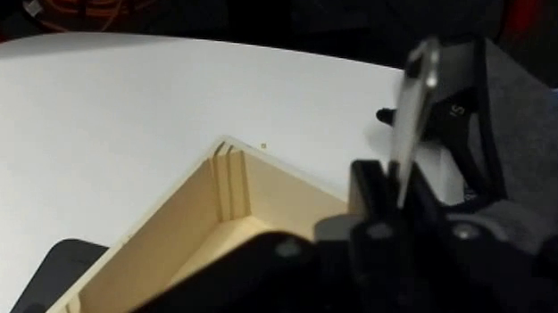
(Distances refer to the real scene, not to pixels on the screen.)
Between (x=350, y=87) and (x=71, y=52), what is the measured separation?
8.63 inches

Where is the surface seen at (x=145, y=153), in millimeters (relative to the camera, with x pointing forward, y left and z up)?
(429, 88, 2)

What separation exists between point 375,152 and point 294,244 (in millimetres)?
305

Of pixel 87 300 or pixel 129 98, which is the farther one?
pixel 129 98

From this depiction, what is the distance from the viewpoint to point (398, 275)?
0.108m

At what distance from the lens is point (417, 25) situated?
1.662 metres

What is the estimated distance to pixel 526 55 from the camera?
1566 mm

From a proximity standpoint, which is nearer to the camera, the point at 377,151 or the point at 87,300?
the point at 87,300

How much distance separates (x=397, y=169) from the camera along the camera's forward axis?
0.520 feet

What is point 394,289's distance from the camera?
103 millimetres

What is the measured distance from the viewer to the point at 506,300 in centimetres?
10.1

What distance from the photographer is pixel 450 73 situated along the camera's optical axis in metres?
0.416

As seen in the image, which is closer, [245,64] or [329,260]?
[329,260]

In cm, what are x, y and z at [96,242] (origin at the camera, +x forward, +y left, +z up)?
(38.5, 10.7, -5.0)

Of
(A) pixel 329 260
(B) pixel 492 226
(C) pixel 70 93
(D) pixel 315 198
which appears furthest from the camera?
(C) pixel 70 93

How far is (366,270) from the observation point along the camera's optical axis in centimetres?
11.1

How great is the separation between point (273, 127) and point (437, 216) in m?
0.305

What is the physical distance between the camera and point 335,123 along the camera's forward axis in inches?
17.26

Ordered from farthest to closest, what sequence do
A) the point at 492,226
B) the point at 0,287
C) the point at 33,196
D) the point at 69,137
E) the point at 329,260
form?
1. the point at 69,137
2. the point at 33,196
3. the point at 0,287
4. the point at 492,226
5. the point at 329,260

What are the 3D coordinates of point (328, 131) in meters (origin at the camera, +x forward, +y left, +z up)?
(0.434, -0.033, 0.017)

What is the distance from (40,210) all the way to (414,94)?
0.307 m

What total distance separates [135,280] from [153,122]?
144 millimetres

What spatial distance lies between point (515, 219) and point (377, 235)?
0.201 meters
